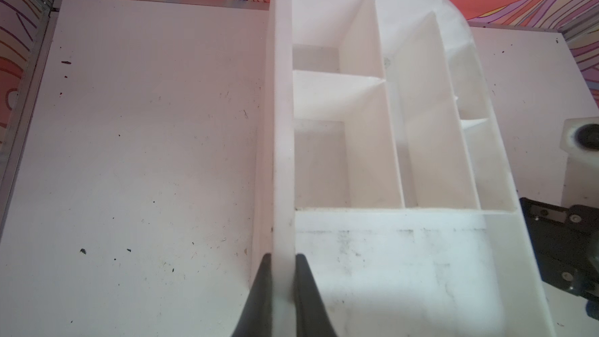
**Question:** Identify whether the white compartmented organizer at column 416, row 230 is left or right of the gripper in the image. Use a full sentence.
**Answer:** Relative to my fingers, the white compartmented organizer at column 416, row 230 is on my right.

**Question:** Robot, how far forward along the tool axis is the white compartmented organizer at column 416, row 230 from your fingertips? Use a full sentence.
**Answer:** In the gripper's forward direction, the gap from the tips to the white compartmented organizer at column 416, row 230 measures 5 centimeters.

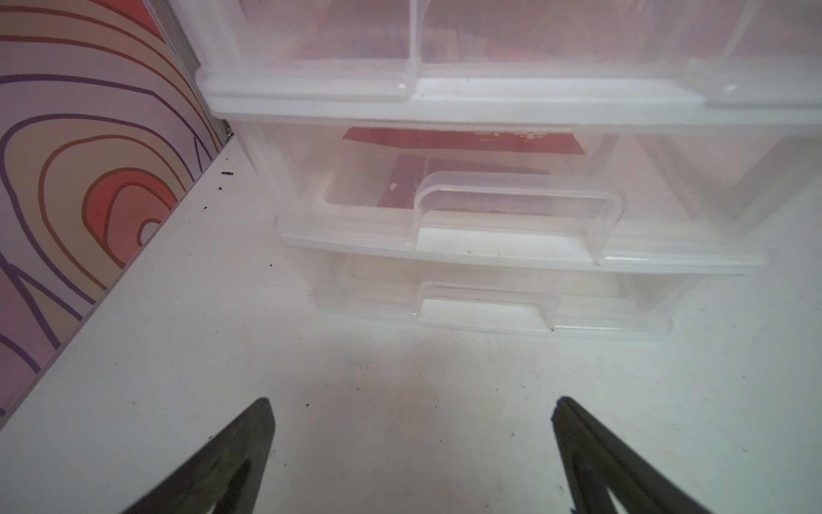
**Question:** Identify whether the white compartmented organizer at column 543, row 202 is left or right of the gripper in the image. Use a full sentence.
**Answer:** Relative to my fingers, the white compartmented organizer at column 543, row 202 is on my right.

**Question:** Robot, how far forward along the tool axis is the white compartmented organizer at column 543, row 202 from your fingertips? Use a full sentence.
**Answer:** In the gripper's forward direction, the gap from the tips to the white compartmented organizer at column 543, row 202 measures 6 centimeters.

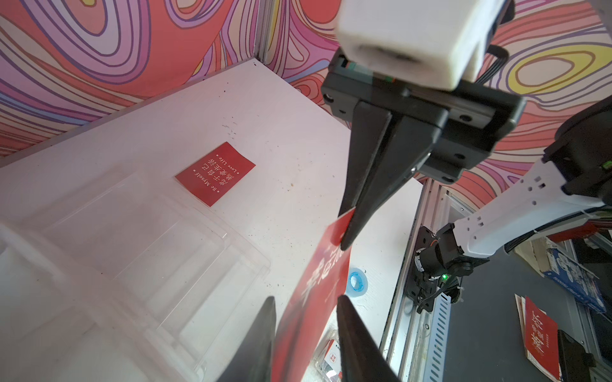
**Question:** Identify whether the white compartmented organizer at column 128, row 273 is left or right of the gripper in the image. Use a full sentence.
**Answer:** Relative to my fingers, the white compartmented organizer at column 128, row 273 is on my left.

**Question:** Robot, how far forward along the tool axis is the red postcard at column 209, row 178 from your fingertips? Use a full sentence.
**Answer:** In the gripper's forward direction, the gap from the tips to the red postcard at column 209, row 178 measures 36 centimeters.

